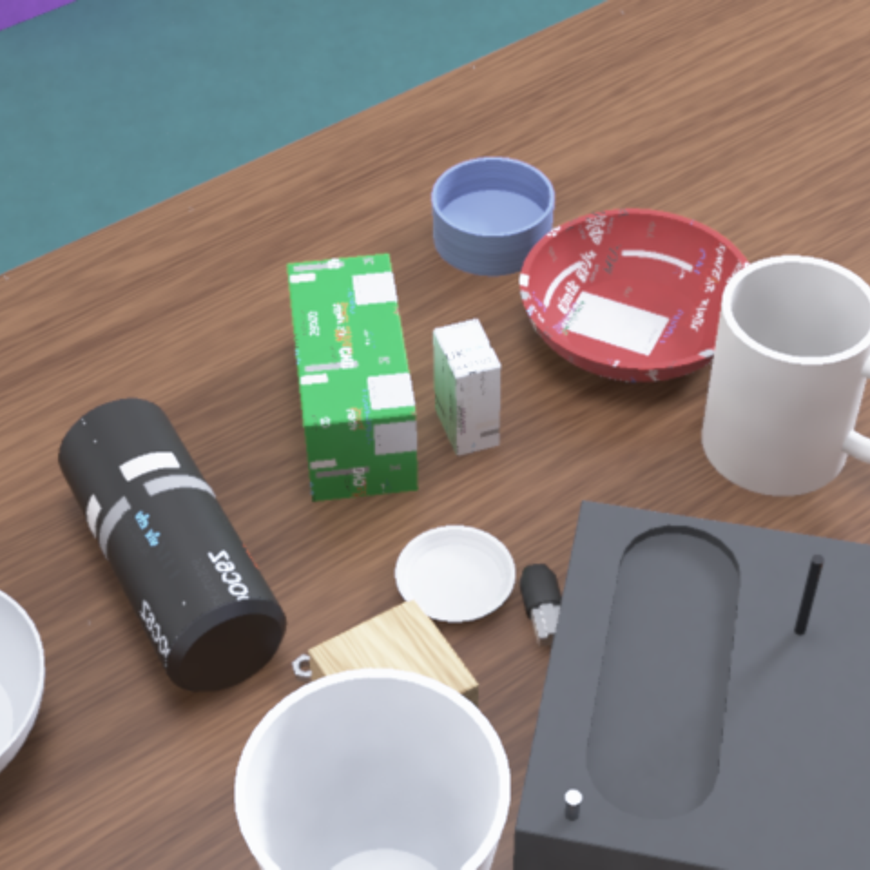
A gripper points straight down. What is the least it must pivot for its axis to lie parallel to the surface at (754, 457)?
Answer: 0 deg
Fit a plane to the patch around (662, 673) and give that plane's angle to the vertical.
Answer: 90 deg
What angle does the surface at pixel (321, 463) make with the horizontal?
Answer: 90 deg
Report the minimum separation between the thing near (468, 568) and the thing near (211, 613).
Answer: 55 mm
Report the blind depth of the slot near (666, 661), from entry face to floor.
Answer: 5 mm
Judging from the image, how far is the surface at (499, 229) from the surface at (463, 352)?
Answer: 146 mm
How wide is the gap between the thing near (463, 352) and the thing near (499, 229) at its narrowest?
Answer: 87 mm
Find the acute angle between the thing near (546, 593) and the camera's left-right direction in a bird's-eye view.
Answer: 81 deg
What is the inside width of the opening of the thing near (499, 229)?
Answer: 59 mm
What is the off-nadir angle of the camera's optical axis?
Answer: 42 deg
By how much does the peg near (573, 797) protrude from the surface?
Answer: 11 mm
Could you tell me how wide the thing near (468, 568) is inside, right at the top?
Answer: 48 mm
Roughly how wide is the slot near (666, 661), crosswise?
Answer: 45 mm
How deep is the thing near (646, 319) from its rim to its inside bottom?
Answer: 27 mm
